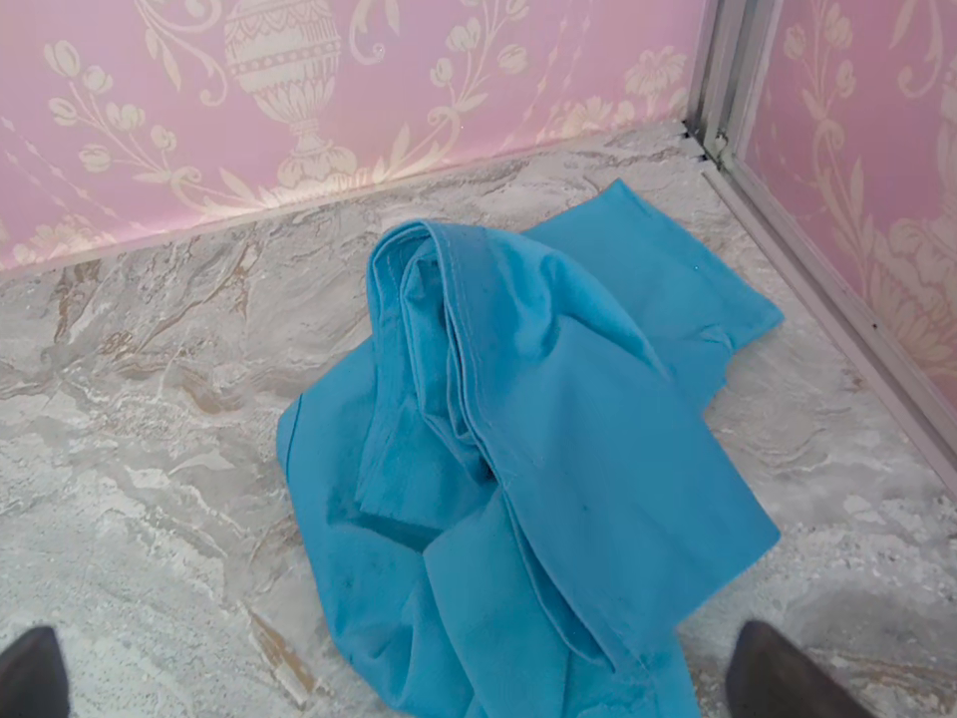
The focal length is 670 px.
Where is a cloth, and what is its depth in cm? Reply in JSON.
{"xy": [528, 511], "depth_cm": 25.7}
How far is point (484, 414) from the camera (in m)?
0.277
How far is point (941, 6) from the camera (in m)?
0.344
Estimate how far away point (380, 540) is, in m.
0.320
